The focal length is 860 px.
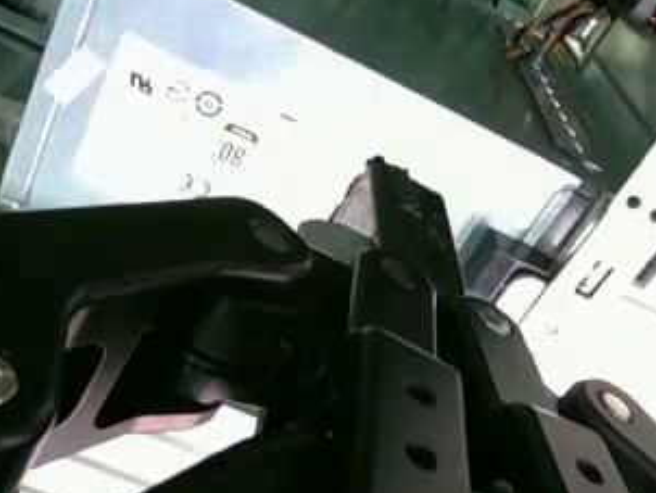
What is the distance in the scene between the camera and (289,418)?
0.107 metres

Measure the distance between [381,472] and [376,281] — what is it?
41 mm

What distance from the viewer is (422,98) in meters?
0.210

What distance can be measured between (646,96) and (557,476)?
0.616ft

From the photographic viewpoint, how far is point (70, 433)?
9.5cm

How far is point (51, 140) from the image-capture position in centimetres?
21.9

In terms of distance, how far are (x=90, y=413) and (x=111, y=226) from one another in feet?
0.072

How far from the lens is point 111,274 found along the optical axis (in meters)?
0.094

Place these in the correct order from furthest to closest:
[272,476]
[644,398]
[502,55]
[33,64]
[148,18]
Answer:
1. [644,398]
2. [33,64]
3. [502,55]
4. [148,18]
5. [272,476]

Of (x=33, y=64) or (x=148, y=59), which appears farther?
(x=33, y=64)

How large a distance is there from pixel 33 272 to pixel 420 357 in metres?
0.044

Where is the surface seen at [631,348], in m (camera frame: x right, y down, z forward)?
(0.155, 0.052, 0.437)

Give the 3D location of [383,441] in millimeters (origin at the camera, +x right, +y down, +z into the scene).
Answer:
(5, 19, 82)

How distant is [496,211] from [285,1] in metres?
0.076

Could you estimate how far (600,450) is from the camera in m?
0.098

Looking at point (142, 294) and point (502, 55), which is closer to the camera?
point (142, 294)

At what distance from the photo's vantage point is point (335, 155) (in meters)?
0.218

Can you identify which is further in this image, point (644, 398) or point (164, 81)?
point (644, 398)

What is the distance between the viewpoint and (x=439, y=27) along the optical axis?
279 millimetres

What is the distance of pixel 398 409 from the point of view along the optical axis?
88mm

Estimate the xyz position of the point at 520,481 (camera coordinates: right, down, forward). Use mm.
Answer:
(21, 26, 94)

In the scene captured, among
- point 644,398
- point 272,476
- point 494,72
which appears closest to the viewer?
point 272,476

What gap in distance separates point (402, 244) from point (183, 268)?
0.044 m
